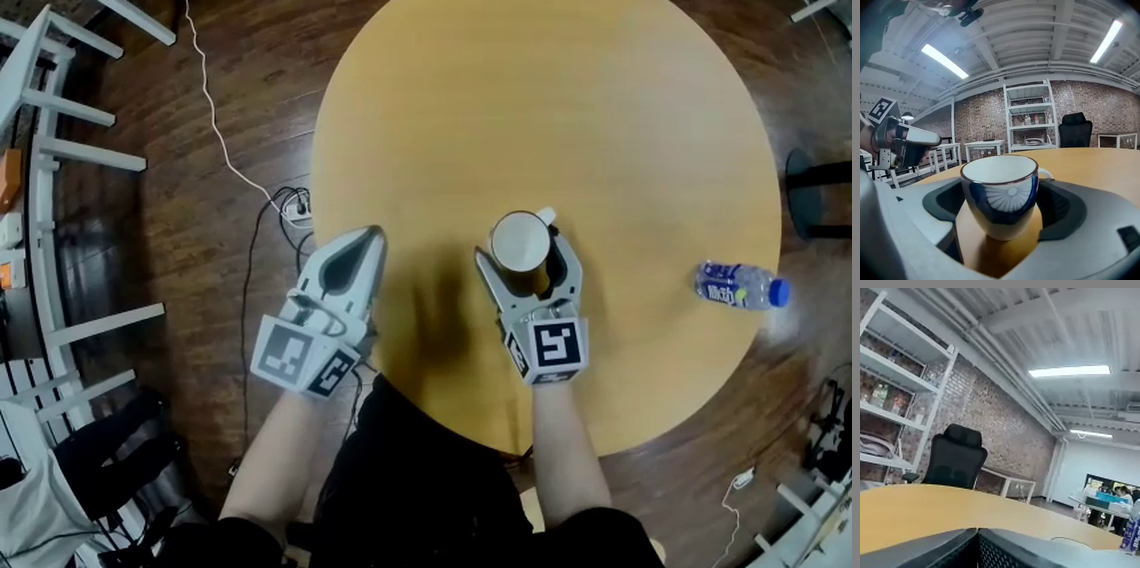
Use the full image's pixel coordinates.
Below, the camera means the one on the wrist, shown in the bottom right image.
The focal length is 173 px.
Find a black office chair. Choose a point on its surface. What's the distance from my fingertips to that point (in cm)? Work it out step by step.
Where the fingertips would meet: pixel (991, 516), depth ≈ 11.0 cm
Black office chair: pixel (958, 456), depth ≈ 145.9 cm
Forward = object depth − fingertip depth = 145.9 − 11.0 = 134.9 cm
Right of the fingertips ≈ -19.2 cm
Down from the fingertips ≈ 10.7 cm
Straight-line distance = √(forward² + right² + down²) = √(134.9² + (-19.2)² + 10.7²) = 136.7 cm
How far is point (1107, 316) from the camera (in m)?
1.559
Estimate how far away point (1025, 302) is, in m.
1.819
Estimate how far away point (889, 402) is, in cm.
192.8
